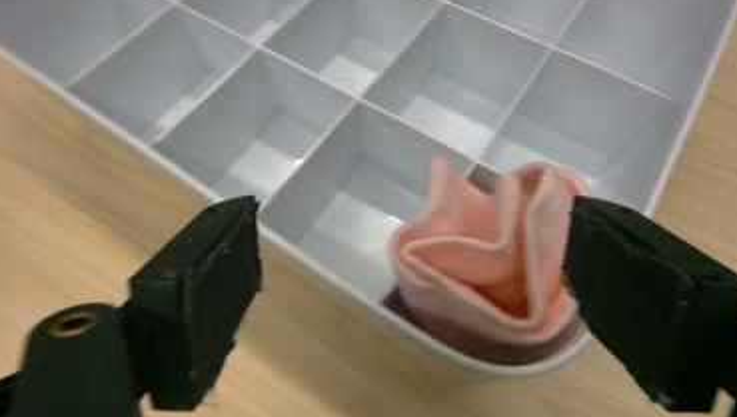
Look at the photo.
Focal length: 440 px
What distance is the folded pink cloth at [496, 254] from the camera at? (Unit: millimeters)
~135 mm
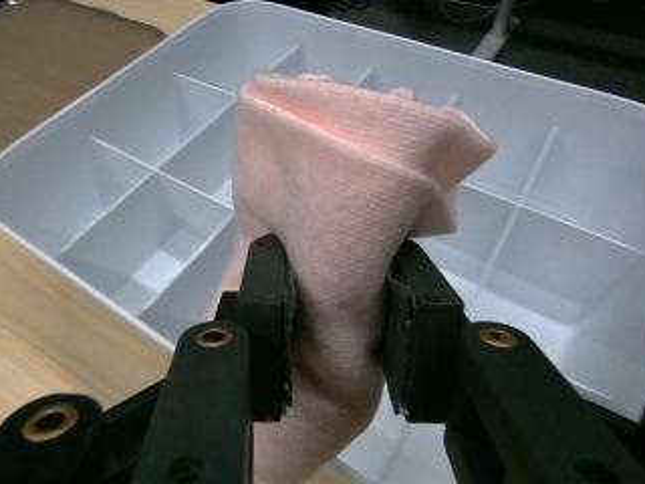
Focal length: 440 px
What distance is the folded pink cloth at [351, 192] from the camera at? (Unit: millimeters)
~79 mm
